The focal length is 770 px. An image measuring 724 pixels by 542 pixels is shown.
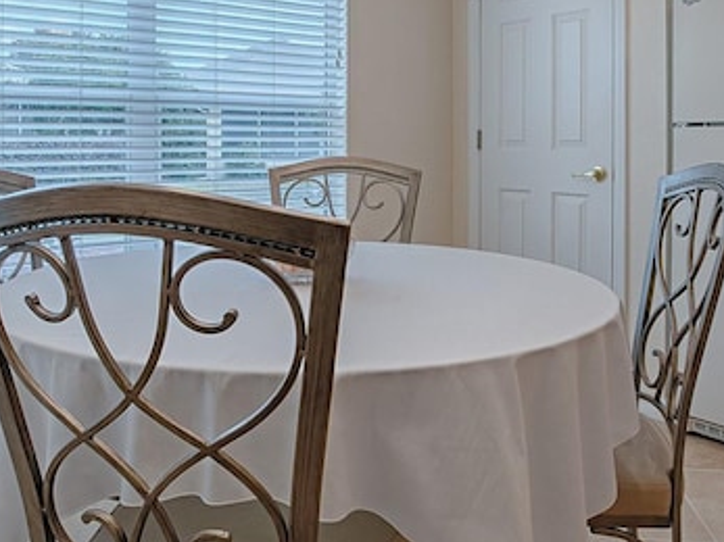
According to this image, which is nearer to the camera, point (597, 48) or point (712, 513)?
point (712, 513)

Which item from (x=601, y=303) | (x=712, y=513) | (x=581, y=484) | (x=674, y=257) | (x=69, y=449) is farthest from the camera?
(x=674, y=257)

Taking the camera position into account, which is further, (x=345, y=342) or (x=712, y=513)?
(x=712, y=513)

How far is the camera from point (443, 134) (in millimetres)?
3851

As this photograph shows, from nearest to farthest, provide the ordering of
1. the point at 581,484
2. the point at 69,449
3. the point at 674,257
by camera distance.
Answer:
the point at 69,449
the point at 581,484
the point at 674,257

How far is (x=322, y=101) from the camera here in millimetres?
3446

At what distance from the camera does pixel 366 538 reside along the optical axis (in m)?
1.17

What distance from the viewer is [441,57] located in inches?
149

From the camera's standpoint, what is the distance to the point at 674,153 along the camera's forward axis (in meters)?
2.91

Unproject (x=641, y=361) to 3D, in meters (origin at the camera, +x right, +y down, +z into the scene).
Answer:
(0.61, 0.19, 1.72)

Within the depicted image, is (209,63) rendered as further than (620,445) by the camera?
Yes

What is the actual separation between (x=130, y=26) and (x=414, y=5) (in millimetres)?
1446

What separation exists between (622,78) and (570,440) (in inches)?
92.0

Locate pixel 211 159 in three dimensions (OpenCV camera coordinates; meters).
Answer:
(-0.63, -0.47, 3.13)

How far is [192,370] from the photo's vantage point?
982 mm

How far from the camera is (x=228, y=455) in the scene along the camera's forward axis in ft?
3.21

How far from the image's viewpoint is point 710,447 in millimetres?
2923

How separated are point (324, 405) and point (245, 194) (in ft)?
8.36

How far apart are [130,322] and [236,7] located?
2.25 meters

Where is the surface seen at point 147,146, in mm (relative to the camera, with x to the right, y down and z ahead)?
(-844, -489, 2941)

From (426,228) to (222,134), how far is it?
1.18 metres

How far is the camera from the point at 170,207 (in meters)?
0.78

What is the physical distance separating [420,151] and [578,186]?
82 cm
